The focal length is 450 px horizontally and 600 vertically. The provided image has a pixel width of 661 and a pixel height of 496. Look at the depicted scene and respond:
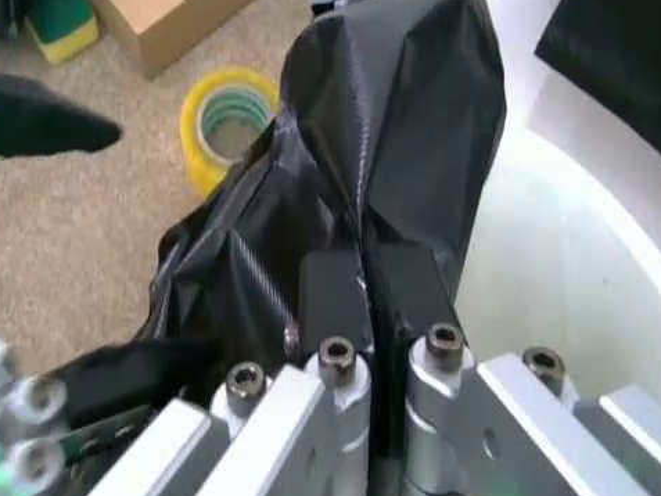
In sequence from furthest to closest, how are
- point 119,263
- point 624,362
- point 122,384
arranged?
point 119,263 > point 624,362 > point 122,384

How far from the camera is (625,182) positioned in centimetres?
44.9

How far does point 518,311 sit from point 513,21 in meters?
0.251

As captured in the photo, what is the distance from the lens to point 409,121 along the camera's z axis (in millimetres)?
142

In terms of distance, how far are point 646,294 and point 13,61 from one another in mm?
642

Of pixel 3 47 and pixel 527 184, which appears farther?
pixel 3 47

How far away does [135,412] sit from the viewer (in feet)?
0.438

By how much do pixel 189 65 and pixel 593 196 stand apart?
475 millimetres

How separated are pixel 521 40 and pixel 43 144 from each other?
43.0cm

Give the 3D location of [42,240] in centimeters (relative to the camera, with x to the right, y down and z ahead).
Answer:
(-30.1, -0.6, 45.6)

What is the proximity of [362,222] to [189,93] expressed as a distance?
0.422 meters

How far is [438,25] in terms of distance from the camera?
0.148 m

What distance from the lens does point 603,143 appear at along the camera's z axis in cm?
44.7

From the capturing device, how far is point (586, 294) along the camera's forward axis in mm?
268

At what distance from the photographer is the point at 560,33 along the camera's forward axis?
1.117 ft

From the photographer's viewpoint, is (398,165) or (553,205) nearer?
(398,165)

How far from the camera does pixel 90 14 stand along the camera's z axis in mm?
531

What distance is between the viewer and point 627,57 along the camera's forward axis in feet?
1.062

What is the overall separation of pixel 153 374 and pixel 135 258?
0.365 m

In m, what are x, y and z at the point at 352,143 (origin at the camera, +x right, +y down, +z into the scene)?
(0.007, -0.024, 0.136)

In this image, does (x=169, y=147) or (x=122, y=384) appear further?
(x=169, y=147)

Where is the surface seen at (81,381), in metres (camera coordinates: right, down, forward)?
(-0.068, 0.027, 0.121)

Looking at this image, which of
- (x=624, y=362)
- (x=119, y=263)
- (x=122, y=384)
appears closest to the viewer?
(x=122, y=384)
